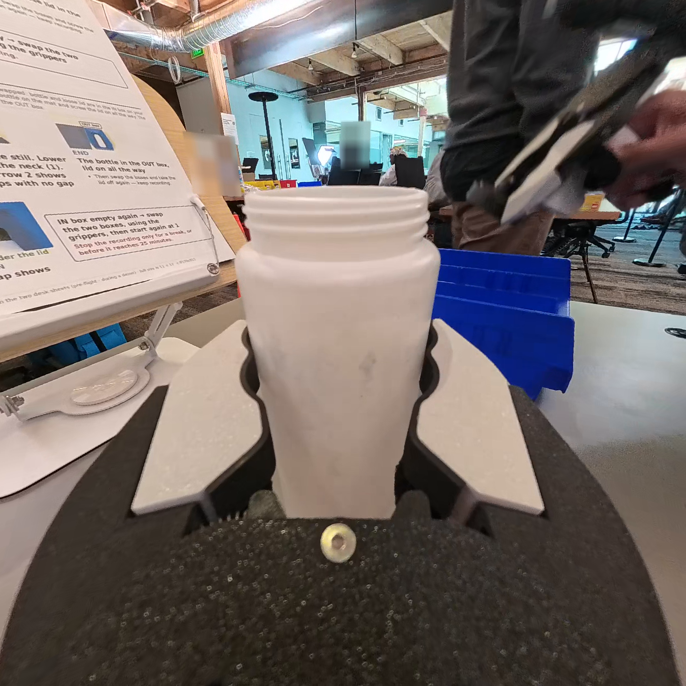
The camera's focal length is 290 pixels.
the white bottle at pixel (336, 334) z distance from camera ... 0.083 meters
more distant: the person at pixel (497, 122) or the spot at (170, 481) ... the person at pixel (497, 122)
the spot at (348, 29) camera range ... 3.565 meters
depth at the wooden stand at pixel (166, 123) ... 0.313 meters
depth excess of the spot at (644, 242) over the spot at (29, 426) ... 3.255 meters
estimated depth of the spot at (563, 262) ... 0.382 meters
